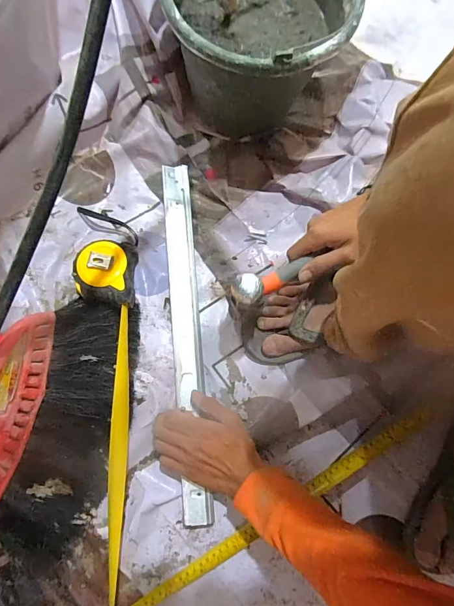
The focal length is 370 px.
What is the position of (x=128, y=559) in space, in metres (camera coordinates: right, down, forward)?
(-0.127, 0.332, 0.436)

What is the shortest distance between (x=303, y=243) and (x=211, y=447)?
274 millimetres

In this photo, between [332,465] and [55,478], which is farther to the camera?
[332,465]

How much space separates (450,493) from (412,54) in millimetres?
714

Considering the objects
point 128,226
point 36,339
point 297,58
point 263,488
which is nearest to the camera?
point 263,488

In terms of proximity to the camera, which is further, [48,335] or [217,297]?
[217,297]

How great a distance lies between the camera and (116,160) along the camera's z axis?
0.592 meters

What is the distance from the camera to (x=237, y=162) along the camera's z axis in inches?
24.39

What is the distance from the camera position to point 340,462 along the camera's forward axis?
507 mm

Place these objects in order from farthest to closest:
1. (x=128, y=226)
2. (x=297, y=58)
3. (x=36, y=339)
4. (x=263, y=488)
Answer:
(x=128, y=226), (x=297, y=58), (x=36, y=339), (x=263, y=488)

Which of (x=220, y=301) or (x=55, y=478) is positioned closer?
(x=55, y=478)

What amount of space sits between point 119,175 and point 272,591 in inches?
24.56

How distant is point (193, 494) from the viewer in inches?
17.91

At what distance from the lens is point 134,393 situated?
496 mm

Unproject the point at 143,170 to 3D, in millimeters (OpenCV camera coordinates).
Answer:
(-132, -200, 593)

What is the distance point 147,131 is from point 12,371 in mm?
400

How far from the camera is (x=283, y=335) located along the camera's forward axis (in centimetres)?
53.4

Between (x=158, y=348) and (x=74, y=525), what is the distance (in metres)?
0.256

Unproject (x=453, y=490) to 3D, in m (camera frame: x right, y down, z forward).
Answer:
(0.293, 0.246, 0.494)

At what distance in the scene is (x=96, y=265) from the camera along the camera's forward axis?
0.507 metres

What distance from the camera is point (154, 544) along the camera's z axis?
0.448 m

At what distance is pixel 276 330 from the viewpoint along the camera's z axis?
0.540 m

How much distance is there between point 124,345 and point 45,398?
0.413ft
